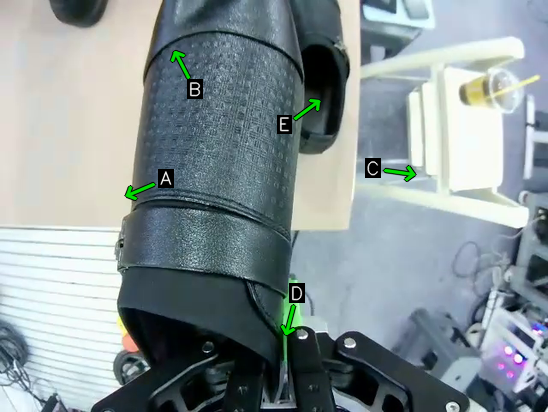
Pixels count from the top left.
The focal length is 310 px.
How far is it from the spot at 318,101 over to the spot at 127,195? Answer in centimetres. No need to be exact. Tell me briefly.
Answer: approx 29 centimeters
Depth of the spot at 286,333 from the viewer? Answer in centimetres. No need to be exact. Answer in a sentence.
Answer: The depth is 11 centimeters.
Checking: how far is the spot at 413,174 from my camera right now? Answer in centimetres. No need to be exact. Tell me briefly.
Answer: Close to 138 centimeters.
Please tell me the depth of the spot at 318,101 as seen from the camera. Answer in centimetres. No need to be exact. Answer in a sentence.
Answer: It's roughly 37 centimeters from the lens.
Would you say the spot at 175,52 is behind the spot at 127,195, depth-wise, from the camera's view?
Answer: No.
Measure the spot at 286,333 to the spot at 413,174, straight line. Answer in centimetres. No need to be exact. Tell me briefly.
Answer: 144 centimeters
